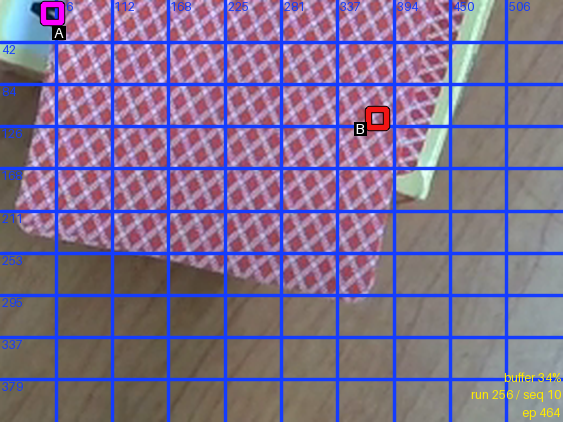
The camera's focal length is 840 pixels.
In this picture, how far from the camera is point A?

0.156 m.

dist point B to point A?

0.065 m.

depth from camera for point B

0.147 m.

